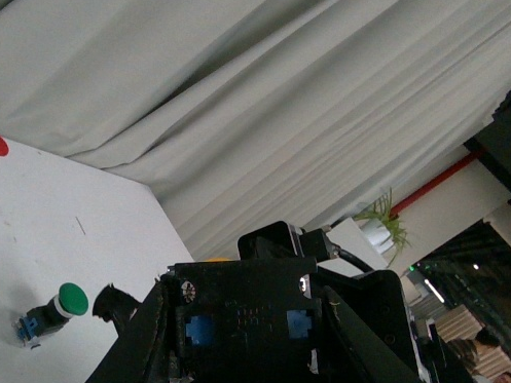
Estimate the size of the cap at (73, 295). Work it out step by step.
Actual span ≈ 3.5 cm
Opposite edges: (73, 283), (73, 314)
Span in pixels = 314 - 283 = 31 px
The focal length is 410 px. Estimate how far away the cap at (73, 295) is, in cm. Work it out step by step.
Distance from the camera = focal length × actual span / span in pixels = 410 × 3.5 / 31 = 46.3 cm
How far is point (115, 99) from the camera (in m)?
0.682
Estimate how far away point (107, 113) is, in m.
0.705
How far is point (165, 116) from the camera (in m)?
0.784
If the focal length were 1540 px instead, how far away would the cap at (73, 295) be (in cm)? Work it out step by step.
Distance from the camera = focal length × actual span / span in pixels = 1540 × 3.5 / 31 = 173.9 cm
